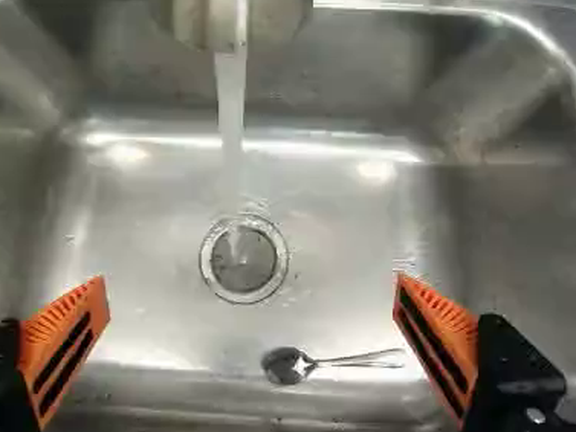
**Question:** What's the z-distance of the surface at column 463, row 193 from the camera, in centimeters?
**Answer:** 40.1 cm

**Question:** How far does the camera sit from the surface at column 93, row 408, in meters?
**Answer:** 0.389 m

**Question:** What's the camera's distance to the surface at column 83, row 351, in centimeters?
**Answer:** 15.0 cm

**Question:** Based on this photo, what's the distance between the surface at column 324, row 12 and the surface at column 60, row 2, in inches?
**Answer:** 8.8 in

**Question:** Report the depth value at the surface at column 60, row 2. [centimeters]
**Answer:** 27.8 cm

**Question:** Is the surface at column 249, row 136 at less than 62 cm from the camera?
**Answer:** yes

